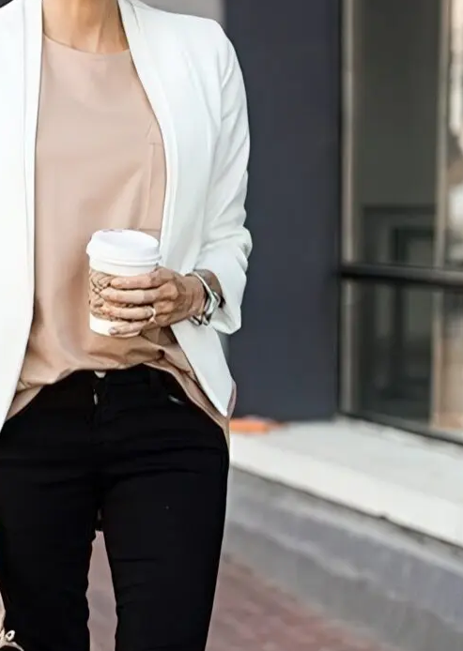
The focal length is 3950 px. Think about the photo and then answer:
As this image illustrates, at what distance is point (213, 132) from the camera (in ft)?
20.8

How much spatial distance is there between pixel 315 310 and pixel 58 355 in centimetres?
942

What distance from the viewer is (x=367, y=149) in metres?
15.6

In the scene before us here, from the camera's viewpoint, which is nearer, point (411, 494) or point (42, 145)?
point (42, 145)

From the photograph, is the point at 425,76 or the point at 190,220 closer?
the point at 190,220

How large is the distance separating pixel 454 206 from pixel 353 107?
0.56 meters

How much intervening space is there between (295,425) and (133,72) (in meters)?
9.17

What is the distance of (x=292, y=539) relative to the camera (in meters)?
13.8

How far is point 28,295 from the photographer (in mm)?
6099

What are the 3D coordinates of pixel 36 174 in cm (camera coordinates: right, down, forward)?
(-30, -23, 615)

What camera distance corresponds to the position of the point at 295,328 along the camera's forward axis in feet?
50.8

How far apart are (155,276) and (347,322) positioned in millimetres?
9825

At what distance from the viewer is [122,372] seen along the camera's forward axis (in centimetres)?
620

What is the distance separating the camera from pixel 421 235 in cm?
1559

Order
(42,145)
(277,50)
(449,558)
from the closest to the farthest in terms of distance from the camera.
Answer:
1. (42,145)
2. (449,558)
3. (277,50)

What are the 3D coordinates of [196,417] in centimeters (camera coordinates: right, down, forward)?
(-6, 15, 631)

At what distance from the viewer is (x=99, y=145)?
20.3 feet

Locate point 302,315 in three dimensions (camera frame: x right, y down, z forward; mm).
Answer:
(280, -39, 15506)

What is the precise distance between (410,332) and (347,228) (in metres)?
0.58

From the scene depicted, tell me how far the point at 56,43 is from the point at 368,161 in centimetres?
932

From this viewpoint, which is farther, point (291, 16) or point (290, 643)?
point (291, 16)

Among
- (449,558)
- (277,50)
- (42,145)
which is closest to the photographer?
(42,145)

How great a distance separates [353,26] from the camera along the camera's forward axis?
1553 centimetres
